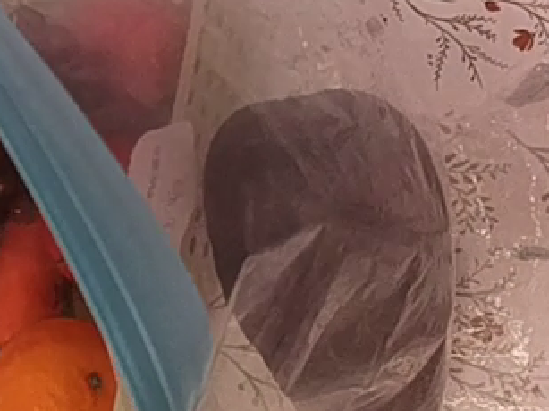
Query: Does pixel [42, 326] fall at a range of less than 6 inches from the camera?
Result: No
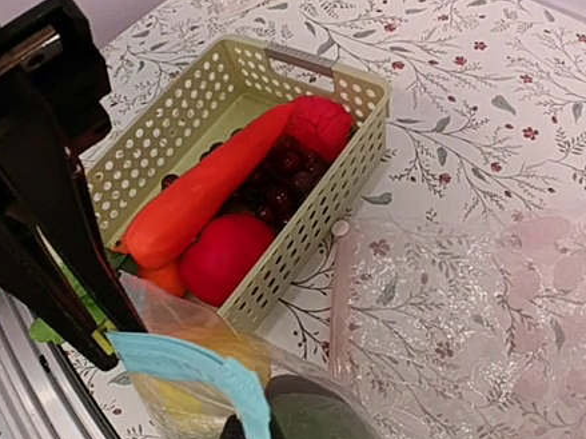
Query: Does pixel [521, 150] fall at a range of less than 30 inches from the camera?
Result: Yes
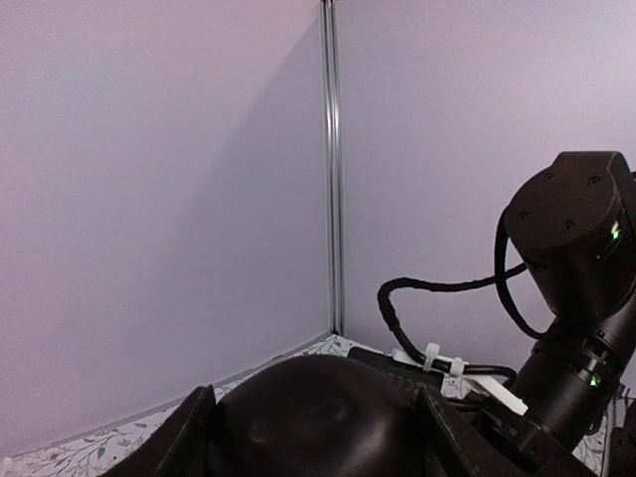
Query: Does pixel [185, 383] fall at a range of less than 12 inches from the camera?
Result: No
